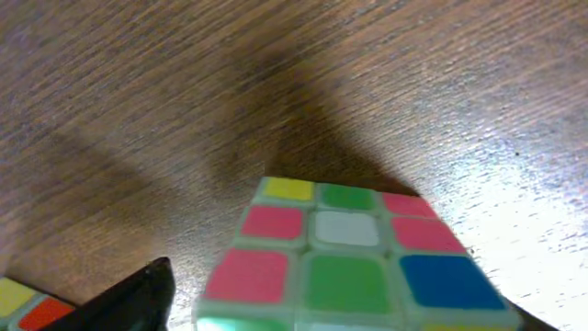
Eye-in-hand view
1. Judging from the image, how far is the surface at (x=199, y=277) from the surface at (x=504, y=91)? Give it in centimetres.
Approx. 12.7 centimetres.
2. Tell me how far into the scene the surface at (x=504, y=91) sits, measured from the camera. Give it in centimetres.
Approx. 8.9 centimetres.
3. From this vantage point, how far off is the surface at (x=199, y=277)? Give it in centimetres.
Approx. 12.1 centimetres.
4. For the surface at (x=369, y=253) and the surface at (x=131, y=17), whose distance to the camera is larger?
The surface at (x=131, y=17).
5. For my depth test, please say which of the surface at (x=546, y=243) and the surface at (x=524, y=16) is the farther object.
The surface at (x=546, y=243).
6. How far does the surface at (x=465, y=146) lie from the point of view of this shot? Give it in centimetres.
Approx. 9.6 centimetres.
